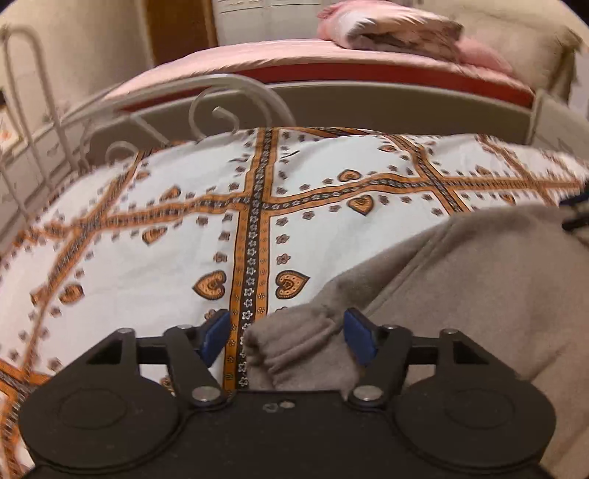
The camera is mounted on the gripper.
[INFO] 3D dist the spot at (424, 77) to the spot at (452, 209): 87.6 centimetres
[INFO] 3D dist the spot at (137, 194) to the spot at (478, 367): 34.8 centimetres
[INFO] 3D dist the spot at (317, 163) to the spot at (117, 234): 23.6 centimetres
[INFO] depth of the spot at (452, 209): 23.3 centimetres
